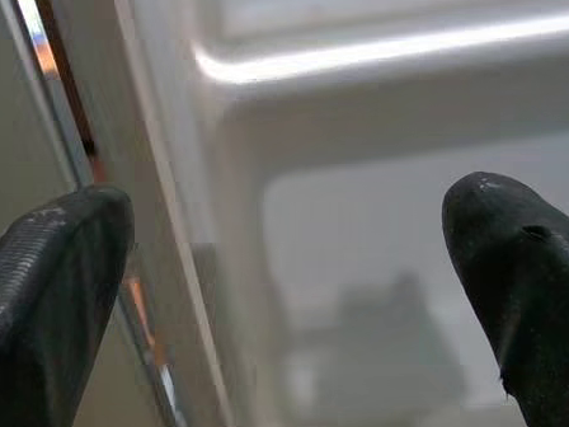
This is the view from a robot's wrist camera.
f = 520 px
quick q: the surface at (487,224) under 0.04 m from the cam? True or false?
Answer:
False.
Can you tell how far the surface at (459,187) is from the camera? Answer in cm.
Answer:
9.8 cm.
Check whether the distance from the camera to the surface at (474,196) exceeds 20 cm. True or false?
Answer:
False.
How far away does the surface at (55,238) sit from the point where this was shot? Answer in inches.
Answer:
2.7 in.
